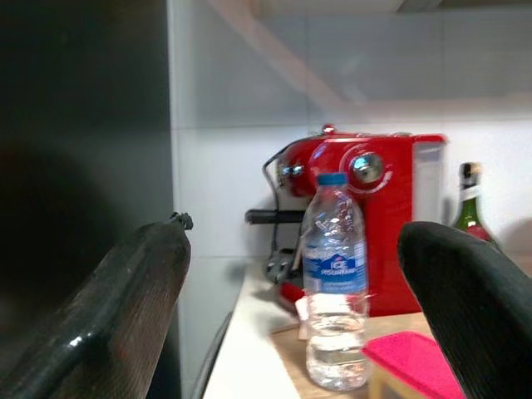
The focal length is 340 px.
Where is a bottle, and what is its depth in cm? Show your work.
Pixel: (335, 278)
Endpoints: (304, 283), (366, 280)
Size in the image = √((366 − 304)² + (283 − 280)²) = 62 px
Real size ≈ 6.0 cm
Distance from the camera = focal length × real size / size in the image = 340 × 6.0 / 62 = 32.9 cm
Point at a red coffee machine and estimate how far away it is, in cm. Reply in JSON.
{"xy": [394, 170], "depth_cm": 48.2}
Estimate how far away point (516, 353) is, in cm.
5.7
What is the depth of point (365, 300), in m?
0.333
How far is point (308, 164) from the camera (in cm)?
49.6
